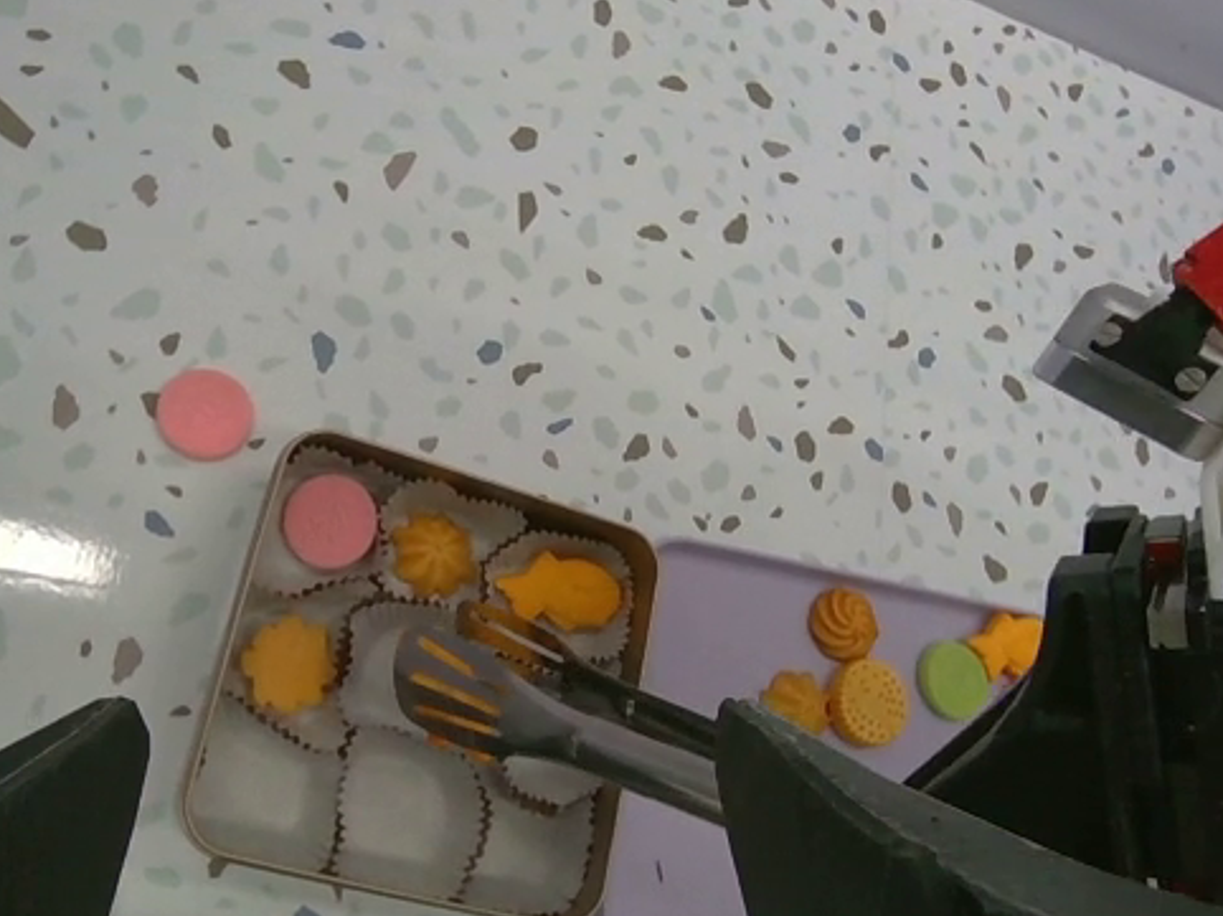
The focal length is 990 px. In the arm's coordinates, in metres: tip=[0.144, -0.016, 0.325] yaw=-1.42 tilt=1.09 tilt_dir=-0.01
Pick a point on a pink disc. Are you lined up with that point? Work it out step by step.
Pink disc: at (206, 414)
Going straight down, the gripper lands at: (244, 756)
Gap right in the image ≈ -0.026 m
Gap up in the image ≈ 0.159 m
Image right, in the arm's axes = (cos(yaw), sin(yaw)) = (cos(-1.42), sin(-1.42)) = (0.150, -0.989)
Image up, in the arm's axes = (-sin(yaw), cos(yaw)) = (0.989, 0.150)
Move = gap right × image right + gap up × image up = -0.026 × (0.150, -0.989) + 0.159 × (0.989, 0.150) = (0.153, 0.050) m
New position = tip + move = (0.144, -0.016) + (0.153, 0.050) = (0.297, 0.034) m
Distance to move = √(0.153² + 0.050²) = 0.161 m
Lined up (within 0.02 m)? 0.161 ≥ 0.02, so no
